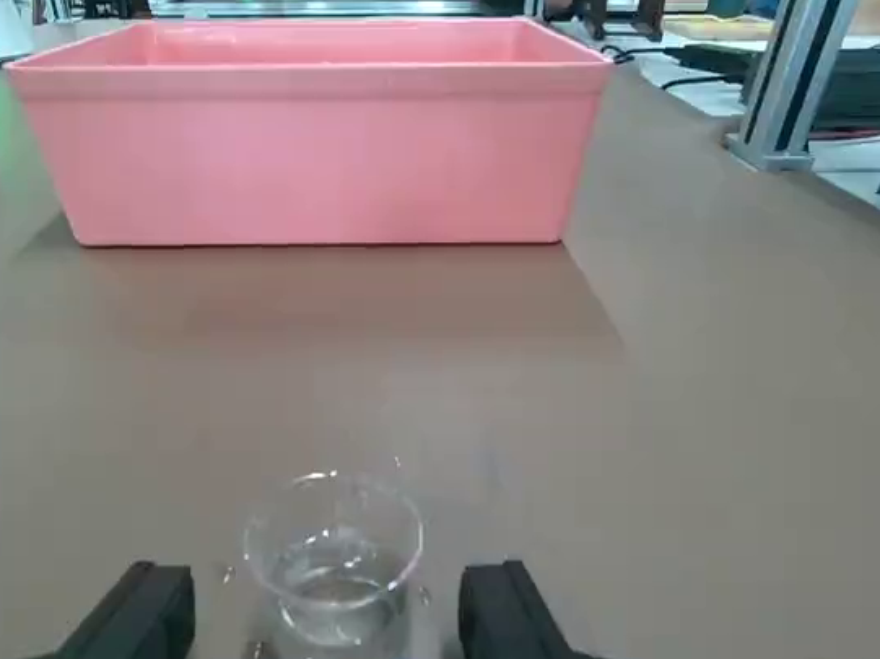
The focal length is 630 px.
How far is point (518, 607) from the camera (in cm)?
12.5
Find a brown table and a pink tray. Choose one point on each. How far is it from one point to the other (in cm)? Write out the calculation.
Brown table: pixel (692, 407), depth ≈ 25.3 cm
Pink tray: pixel (309, 139), depth ≈ 34.0 cm
Offset across the image ≈ 21.6 cm
Depth offset = 34.0 - 25.3 = 8.7 cm
Total distance = √(offset across the image² + depth offset²) = √(21.6² + 8.7²) = 23.3 cm
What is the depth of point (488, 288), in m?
0.34
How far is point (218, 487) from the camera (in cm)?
21.7
